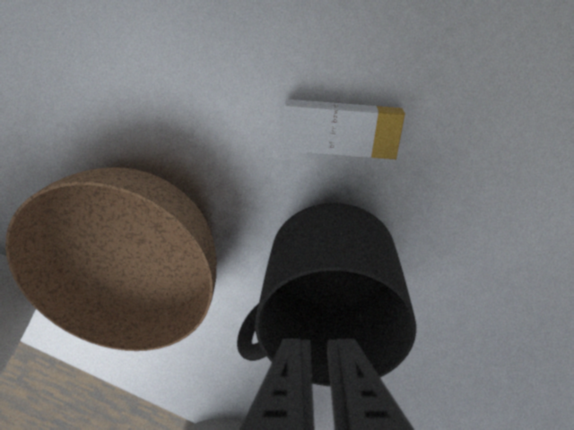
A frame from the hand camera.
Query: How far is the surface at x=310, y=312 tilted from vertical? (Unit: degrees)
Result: 2 deg
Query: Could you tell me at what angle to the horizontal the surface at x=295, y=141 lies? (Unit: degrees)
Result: 0 deg
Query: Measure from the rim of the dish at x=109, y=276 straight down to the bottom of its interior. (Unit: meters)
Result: 0.032 metres
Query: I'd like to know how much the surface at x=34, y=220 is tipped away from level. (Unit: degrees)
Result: 77 deg
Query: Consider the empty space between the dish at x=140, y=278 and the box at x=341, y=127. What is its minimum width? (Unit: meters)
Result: 0.065 metres
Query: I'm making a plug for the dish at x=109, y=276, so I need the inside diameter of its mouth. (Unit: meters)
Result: 0.122 metres
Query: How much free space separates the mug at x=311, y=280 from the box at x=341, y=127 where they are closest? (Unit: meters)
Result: 0.035 metres
